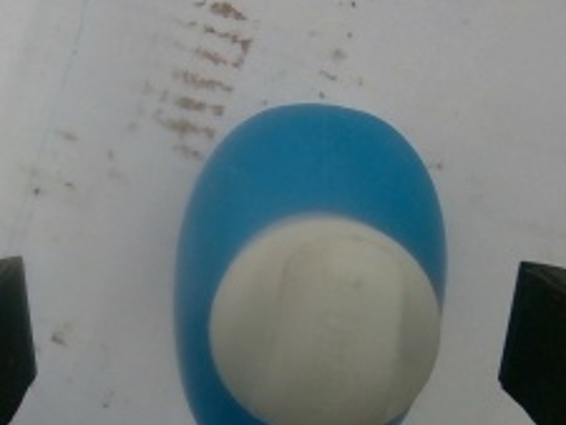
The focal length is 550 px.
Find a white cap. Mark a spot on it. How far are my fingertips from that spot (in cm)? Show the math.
Where the fingertips would meet: at (258, 284), depth: about 11.4 cm
White cap: at (325, 323), depth: about 6.9 cm
Ahead = object depth - fingertip depth = 6.9 - 11.4 = -4.5 cm
Right of the fingertips: about 0.5 cm
Down from the fingertips: about 0.2 cm
Straight-line distance = sqrt(ahead^2 + right^2 + down^2) = sqrt((-4.5)^2 + 0.5^2 + 0.2^2) = 4.5 cm
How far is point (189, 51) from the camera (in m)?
0.25
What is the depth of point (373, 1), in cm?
23.9
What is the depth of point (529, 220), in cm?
24.8
